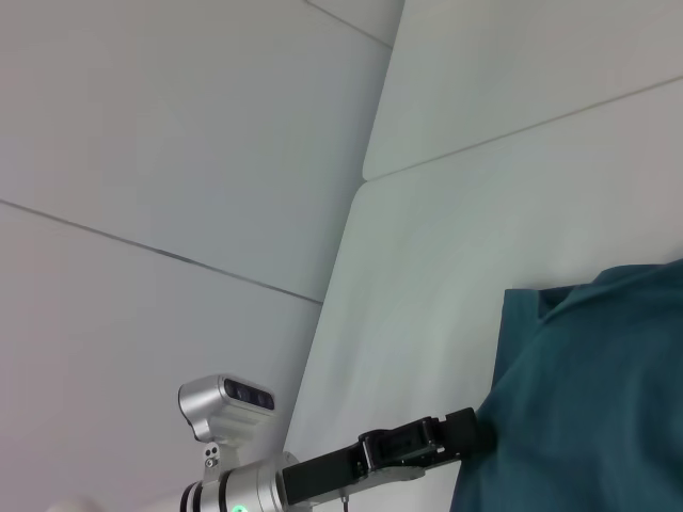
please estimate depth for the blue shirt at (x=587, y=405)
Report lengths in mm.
The blue shirt at (x=587, y=405) sits about 414 mm away.

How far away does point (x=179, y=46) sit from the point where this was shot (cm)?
It's 80.8 cm away.

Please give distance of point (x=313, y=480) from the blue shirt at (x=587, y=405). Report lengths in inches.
Best guess: 7.4 in.

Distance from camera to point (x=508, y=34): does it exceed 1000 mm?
no

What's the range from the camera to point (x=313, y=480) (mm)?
Its depth is about 445 mm.

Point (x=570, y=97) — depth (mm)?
Depth: 548 mm.

